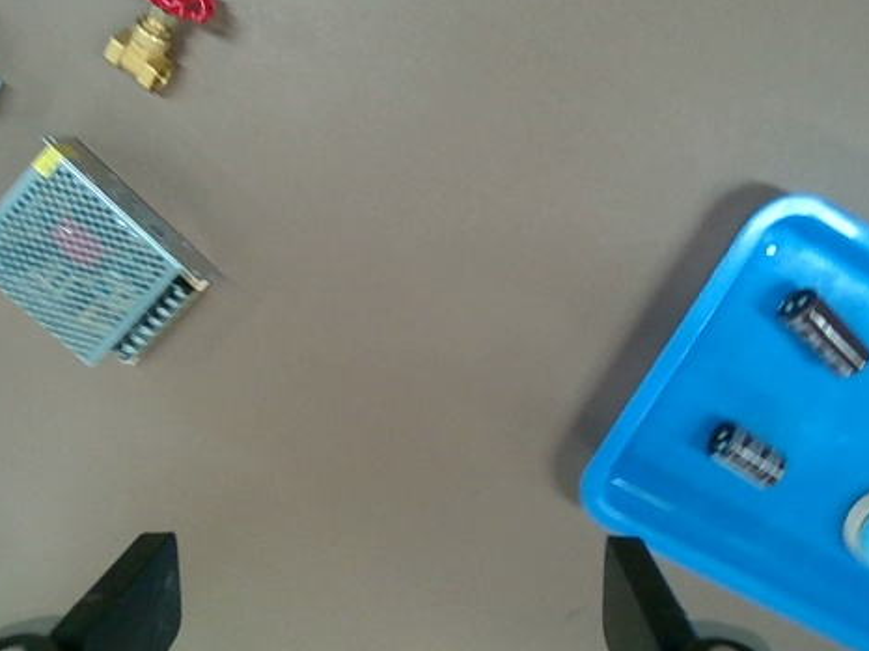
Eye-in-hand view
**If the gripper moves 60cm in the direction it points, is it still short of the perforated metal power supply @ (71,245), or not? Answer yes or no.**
no

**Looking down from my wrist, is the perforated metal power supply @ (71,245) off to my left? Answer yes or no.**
yes

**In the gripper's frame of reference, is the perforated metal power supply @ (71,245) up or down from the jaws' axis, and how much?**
7.1cm up

